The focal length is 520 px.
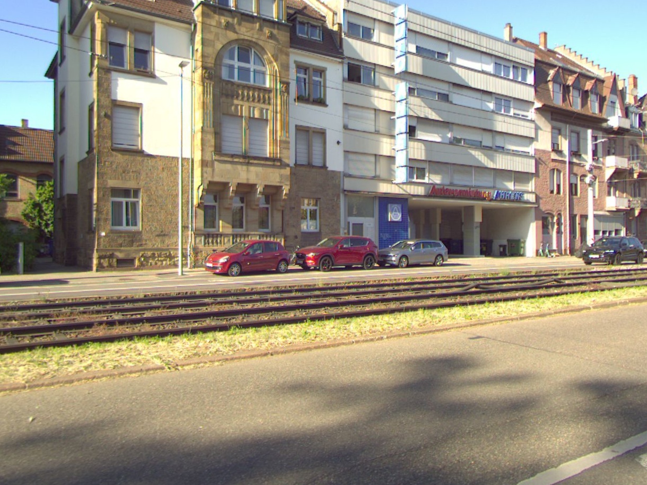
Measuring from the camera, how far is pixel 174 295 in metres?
12.5

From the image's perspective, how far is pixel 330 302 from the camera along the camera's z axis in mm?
11429

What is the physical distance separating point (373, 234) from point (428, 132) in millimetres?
8505

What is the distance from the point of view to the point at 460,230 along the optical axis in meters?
42.2

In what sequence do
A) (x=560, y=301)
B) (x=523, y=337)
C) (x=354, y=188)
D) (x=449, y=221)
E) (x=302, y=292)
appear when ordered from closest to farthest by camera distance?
(x=523, y=337), (x=560, y=301), (x=302, y=292), (x=354, y=188), (x=449, y=221)

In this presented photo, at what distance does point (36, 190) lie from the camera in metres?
42.8

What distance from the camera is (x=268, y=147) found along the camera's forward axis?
27.5 metres

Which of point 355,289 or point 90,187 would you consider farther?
point 90,187

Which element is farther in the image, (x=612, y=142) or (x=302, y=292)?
(x=612, y=142)

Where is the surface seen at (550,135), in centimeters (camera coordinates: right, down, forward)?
(1903, -873, 4519)

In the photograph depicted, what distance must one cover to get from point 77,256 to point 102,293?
14916 millimetres

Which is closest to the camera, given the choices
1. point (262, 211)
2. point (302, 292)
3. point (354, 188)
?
point (302, 292)

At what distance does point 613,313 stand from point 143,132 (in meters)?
21.1

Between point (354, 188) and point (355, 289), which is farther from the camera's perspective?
point (354, 188)

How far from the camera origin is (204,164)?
25100 mm

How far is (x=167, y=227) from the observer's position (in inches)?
991

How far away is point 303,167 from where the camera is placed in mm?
29926

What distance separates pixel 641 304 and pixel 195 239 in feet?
64.3

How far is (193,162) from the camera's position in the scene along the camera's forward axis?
25283 millimetres

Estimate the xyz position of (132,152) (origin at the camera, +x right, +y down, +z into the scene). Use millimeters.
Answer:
(-9022, -4056, 23991)

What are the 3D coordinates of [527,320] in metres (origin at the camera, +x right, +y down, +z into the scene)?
(3.18, 1.18, 8.43)

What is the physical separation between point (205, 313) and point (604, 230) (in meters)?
49.7

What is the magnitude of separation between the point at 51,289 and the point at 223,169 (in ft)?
44.1
